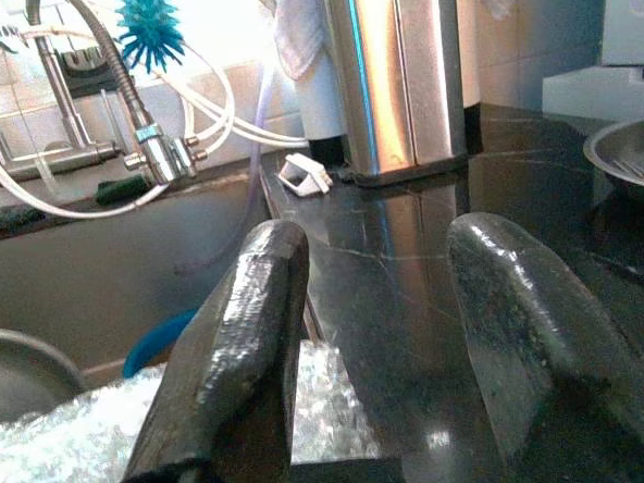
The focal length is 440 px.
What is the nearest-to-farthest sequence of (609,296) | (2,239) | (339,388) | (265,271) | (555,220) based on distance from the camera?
(265,271) → (339,388) → (609,296) → (555,220) → (2,239)

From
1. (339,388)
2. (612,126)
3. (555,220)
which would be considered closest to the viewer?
(339,388)

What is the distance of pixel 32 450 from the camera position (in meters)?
0.151

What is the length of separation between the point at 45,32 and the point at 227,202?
269 millimetres

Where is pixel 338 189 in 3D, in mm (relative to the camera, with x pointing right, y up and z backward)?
(15, 49, -401)

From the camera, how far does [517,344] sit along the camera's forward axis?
0.066m

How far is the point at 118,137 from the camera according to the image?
1.725 feet

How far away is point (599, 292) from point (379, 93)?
23.3cm

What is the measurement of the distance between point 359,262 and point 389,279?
3.1cm

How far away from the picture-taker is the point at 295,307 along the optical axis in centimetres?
6.8

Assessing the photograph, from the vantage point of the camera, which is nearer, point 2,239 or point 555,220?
point 555,220

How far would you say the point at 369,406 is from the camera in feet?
0.514

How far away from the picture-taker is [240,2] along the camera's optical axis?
1.748ft

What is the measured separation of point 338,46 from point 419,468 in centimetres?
32.8

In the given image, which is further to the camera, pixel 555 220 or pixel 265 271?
pixel 555 220

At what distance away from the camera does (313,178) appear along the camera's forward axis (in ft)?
1.299

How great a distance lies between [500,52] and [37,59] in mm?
589

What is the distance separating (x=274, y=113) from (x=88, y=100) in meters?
0.231

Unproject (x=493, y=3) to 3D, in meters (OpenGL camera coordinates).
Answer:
(0.180, 0.249, -0.444)

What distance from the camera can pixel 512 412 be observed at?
0.231 ft

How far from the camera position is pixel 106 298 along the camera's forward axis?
0.553 m

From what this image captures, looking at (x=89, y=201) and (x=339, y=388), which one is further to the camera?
(x=89, y=201)

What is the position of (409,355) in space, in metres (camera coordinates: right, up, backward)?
(0.036, -0.047, -0.180)
